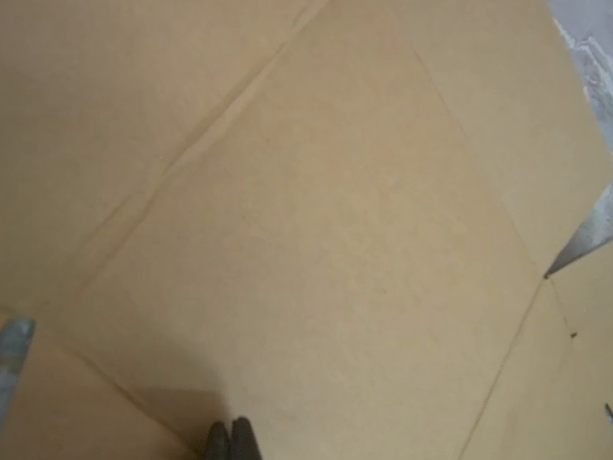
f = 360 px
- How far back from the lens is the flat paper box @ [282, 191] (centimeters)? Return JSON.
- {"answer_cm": 10.8}
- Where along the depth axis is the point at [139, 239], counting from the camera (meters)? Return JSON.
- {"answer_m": 0.083}
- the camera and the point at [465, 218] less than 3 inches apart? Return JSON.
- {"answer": false}
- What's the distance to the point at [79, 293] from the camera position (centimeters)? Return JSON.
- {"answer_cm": 7.4}
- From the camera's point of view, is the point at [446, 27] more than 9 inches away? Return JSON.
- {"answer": false}
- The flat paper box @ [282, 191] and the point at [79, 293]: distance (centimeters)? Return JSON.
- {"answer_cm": 6.0}
